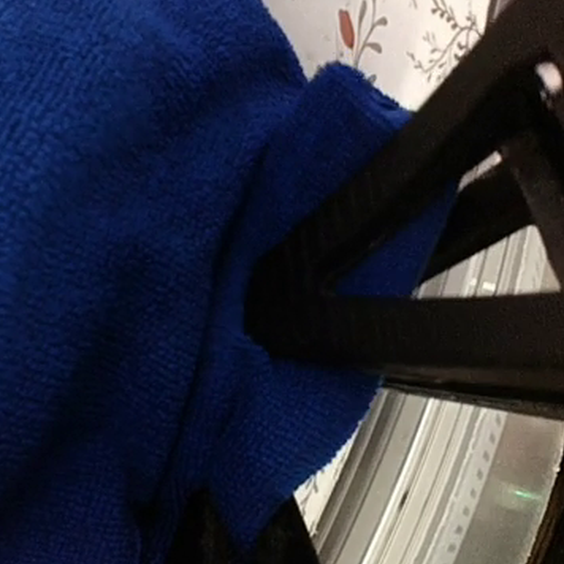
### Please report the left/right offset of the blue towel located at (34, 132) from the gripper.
left by 1.1 inches

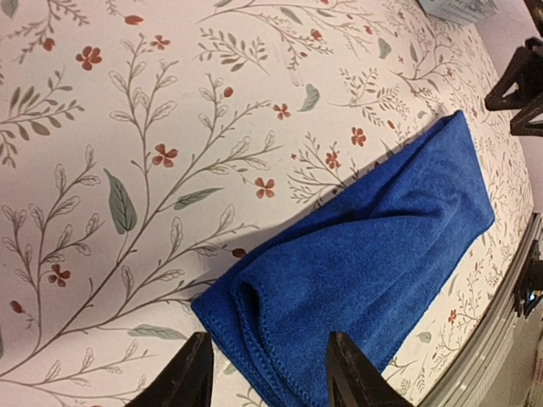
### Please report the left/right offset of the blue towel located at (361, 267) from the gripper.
right by 2.3 inches

